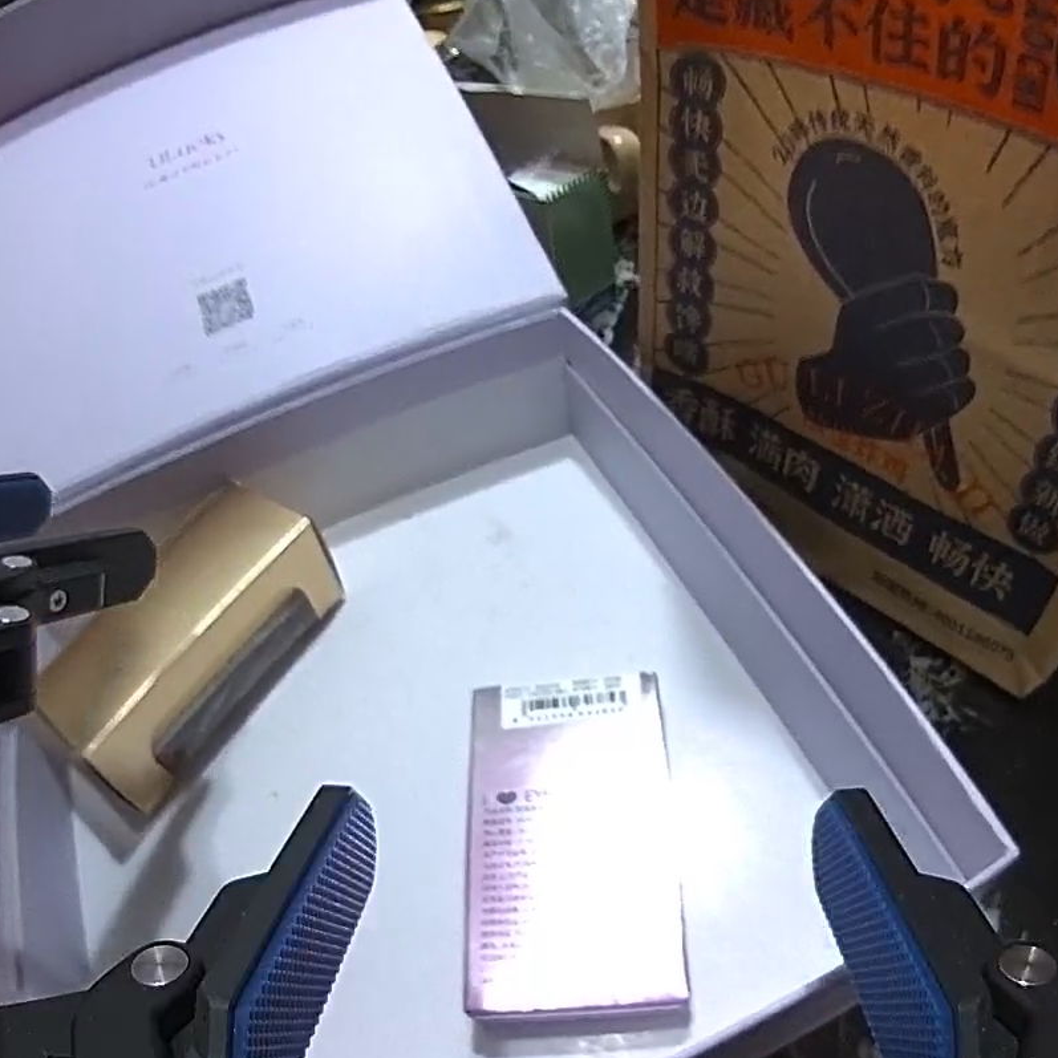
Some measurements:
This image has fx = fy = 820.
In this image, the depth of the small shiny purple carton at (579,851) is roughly 18.5 centimetres.
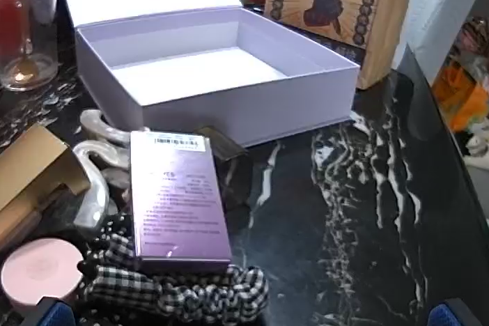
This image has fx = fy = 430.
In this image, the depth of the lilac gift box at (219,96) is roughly 32.5 centimetres.
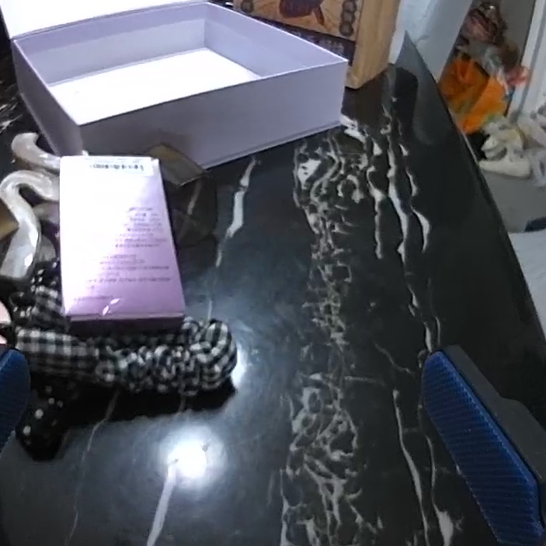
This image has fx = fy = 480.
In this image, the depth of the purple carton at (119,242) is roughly 20.2 centimetres.
